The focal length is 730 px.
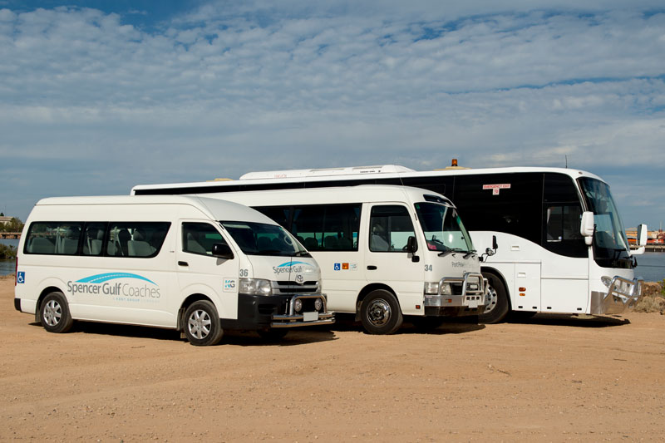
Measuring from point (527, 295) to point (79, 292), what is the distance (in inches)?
344

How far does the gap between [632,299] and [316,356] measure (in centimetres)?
752

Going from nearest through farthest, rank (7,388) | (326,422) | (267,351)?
(326,422) → (7,388) → (267,351)

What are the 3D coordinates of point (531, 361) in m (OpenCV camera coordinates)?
(2.75, 1.93, 10.09)

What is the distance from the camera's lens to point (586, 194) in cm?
1473

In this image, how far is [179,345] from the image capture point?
1161 centimetres

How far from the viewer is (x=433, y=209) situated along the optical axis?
13508 mm

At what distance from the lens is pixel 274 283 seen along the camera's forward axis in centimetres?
1120

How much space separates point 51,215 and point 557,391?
968cm

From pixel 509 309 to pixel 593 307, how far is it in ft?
5.77

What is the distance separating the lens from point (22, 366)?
30.7ft

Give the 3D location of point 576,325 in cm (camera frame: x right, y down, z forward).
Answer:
(543, 231, 1627)

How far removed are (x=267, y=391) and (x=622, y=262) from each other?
9.57 metres

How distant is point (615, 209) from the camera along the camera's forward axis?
1538 cm

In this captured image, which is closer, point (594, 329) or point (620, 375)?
point (620, 375)

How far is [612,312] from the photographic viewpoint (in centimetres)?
1423

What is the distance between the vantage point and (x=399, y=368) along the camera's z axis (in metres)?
9.16

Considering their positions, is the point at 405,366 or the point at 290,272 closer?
the point at 405,366

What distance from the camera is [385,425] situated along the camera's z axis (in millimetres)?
6352

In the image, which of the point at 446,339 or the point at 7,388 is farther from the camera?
the point at 446,339

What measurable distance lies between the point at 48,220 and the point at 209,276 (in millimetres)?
4066

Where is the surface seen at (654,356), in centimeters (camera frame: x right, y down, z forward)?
(473, 199, 1072)

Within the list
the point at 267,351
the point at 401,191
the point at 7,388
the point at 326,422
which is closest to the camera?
the point at 326,422
